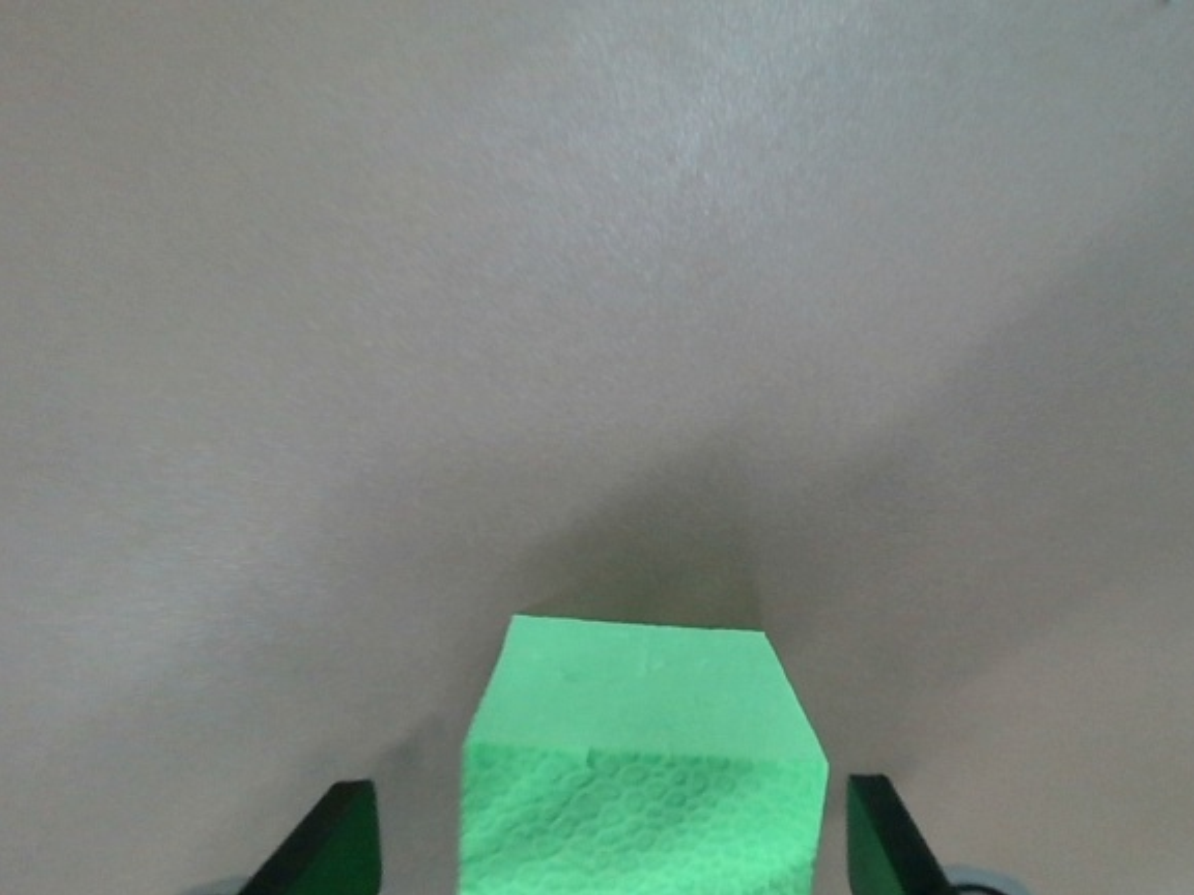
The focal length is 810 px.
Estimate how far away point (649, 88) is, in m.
0.17
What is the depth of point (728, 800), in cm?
12.9
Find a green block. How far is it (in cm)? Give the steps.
Location: (645, 767)
Edge pixels: (463, 804), (820, 817)
Span in pixels = √((820 - 463)² + (817 - 804)²) = 357 px
Physical span ≈ 5.8 cm
Depth = focal length · physical span / span in pixels = 810 · 5.8 / 357 = 13.2 cm
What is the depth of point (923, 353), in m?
0.18
